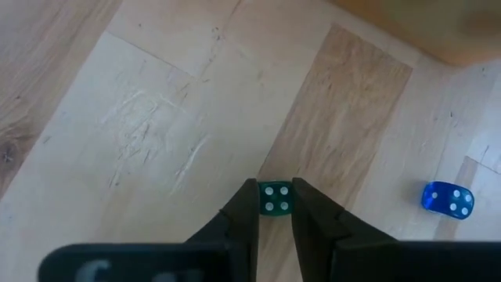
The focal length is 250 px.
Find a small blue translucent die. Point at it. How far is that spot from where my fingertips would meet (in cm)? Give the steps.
Where the fingertips would meet: pixel (275, 188), depth ≈ 11.0 cm
Small blue translucent die: pixel (448, 199), depth ≈ 10.9 cm
Forward = object depth - fingertip depth = 10.9 - 11.0 = -0.1 cm
Right of the fingertips ≈ 7.6 cm
Down from the fingertips ≈ 0.5 cm
Distance = sqrt(forward^2 + right^2 + down^2) = sqrt((-0.1)^2 + 7.6^2 + 0.5^2) = 7.6 cm
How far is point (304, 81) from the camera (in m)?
0.117
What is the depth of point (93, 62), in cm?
10.7
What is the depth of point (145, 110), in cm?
10.8
